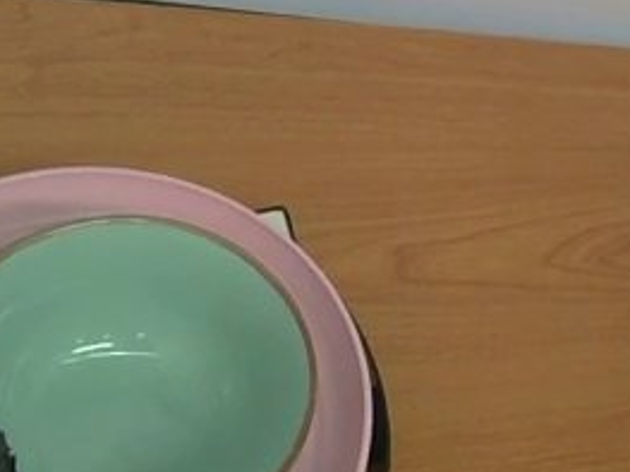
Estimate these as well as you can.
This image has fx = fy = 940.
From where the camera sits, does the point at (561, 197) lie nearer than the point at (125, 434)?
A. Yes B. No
B. No
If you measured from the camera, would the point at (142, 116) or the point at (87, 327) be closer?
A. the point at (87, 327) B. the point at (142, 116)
A. the point at (87, 327)
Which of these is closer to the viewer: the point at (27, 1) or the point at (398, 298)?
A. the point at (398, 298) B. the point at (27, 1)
A. the point at (398, 298)
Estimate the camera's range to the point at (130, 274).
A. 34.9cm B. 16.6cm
A. 34.9cm
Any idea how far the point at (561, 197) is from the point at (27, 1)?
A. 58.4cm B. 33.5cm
B. 33.5cm
